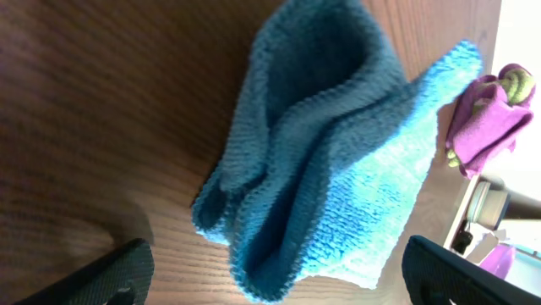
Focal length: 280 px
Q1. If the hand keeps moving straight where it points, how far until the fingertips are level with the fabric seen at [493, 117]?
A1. 27.6 cm

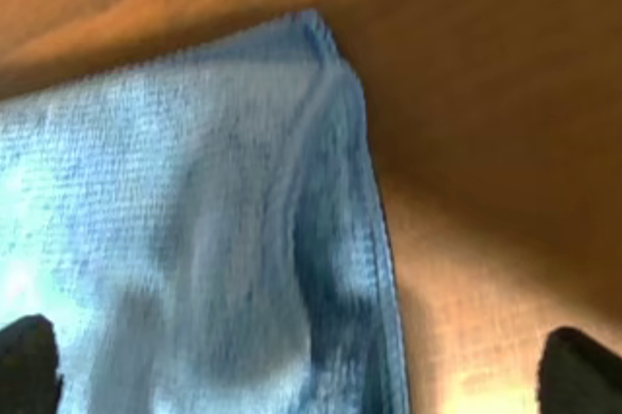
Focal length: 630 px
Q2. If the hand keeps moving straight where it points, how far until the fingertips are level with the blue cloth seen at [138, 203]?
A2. 4.0 cm

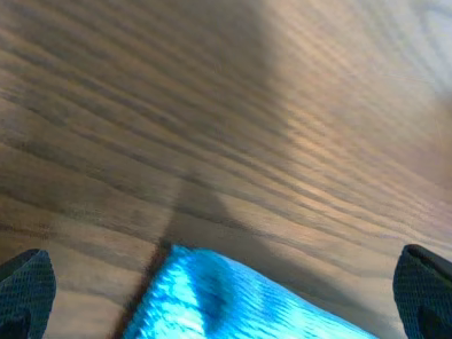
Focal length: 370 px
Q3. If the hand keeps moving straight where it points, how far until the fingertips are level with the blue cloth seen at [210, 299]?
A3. 2.0 cm

